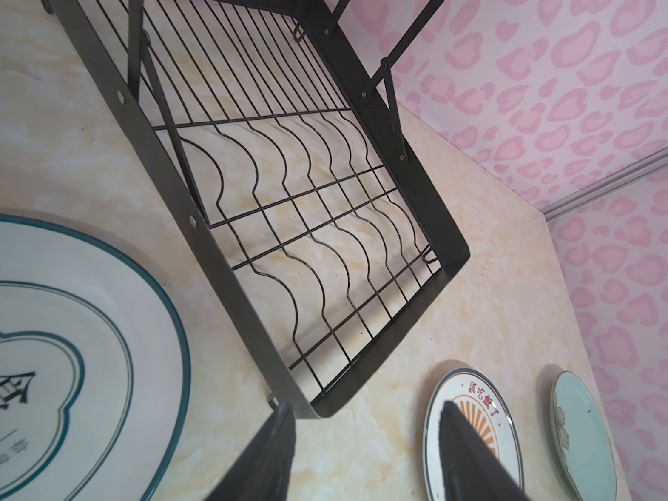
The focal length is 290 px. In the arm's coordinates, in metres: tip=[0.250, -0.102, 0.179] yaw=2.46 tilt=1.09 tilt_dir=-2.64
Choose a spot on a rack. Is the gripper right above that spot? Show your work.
Rack: pixel (261, 126)
Where the gripper would land: (227, 422)
Offset right in the picture ~ -0.029 m (measured parallel to the ground, though from here the point appears right of the landing spot)
Offset up in the picture ~ 0.253 m
Picture right, in the arm's axes = (cos(yaw), sin(yaw)) = (cos(2.46), sin(2.46)) = (-0.777, 0.630)
Picture up, in the arm's axes = (-sin(yaw), cos(yaw)) = (-0.630, -0.777)
Move = offset right * picture right + offset up * picture up = -0.029 * (-0.777, 0.630) + 0.253 * (-0.630, -0.777) = (-0.137, -0.215) m
Target = tip + move = (0.250, -0.102) + (-0.137, -0.215) = (0.113, -0.317) m
Distance to move = sqrt((-0.137)**2 + (-0.215)**2) = 0.255 m
Lined up (within 0.02 m)? 0.255 >= 0.02, so no
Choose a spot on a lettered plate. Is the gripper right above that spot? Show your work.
Lettered plate: pixel (79, 349)
Where the gripper would land: (227, 422)
Offset right in the picture ~ -0.097 m
Offset up in the picture ~ 0.039 m
Picture right, in the arm's axes = (cos(yaw), sin(yaw)) = (cos(2.46), sin(2.46)) = (-0.777, 0.630)
Picture up, in the arm's axes = (-sin(yaw), cos(yaw)) = (-0.630, -0.777)
Move = offset right * picture right + offset up * picture up = -0.097 * (-0.777, 0.630) + 0.039 * (-0.630, -0.777) = (0.051, -0.091) m
Target = tip + move = (0.250, -0.102) + (0.051, -0.091) = (0.301, -0.193) m
Distance to move = sqrt(0.051**2 + (-0.091)**2) = 0.104 m
Lined up (within 0.02 m)? 0.104 >= 0.02, so no
